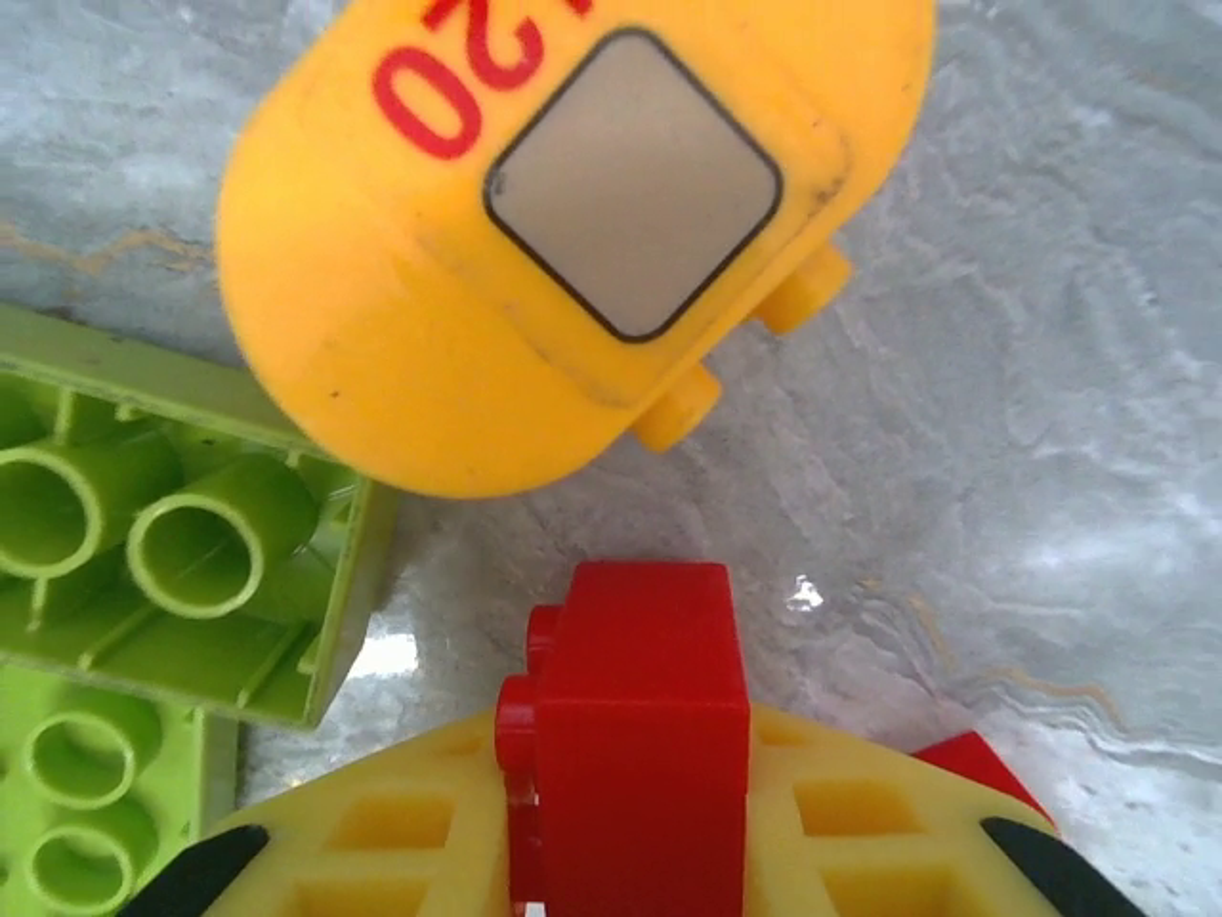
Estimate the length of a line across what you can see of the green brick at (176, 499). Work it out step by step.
True span ≈ 3.5 cm
Edge pixels: (130, 689), (210, 365)
Apparent span = √((210 - 130)² + (689 - 365)²) = 334 px
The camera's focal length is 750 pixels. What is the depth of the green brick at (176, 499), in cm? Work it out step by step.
Distance from the camera = focal length · true span / apparent span = 750 · 3.5 / 334 = 7.9 cm
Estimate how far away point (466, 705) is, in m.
0.104
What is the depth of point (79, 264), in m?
0.088
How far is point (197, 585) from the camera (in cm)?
7.8
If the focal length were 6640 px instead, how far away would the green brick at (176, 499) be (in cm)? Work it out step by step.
Distance from the camera = focal length · true span / apparent span = 6640 · 3.5 / 334 = 69.6 cm
